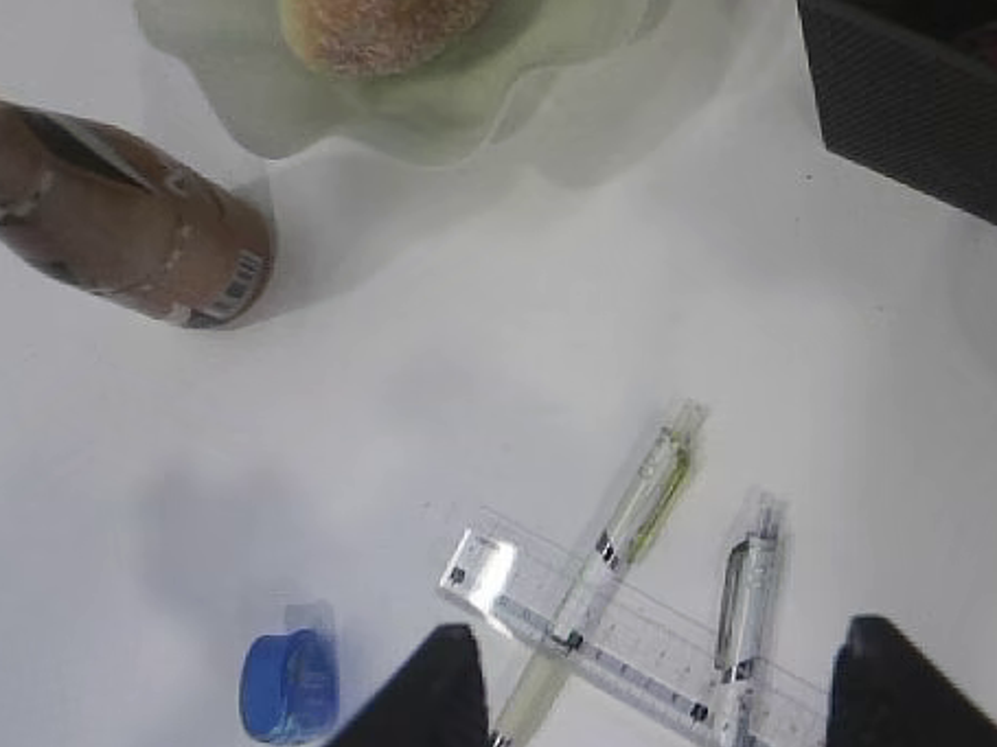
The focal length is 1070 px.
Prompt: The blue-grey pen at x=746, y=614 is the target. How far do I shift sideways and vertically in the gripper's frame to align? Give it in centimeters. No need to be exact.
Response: It's 4cm to the right and 14cm down.

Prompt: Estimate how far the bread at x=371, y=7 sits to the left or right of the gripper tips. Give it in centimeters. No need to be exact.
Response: Probably 9cm to the left.

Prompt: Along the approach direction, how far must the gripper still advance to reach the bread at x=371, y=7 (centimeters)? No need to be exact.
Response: 32cm.

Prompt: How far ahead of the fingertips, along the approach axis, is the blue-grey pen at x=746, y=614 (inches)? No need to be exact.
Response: That'd be 8in.

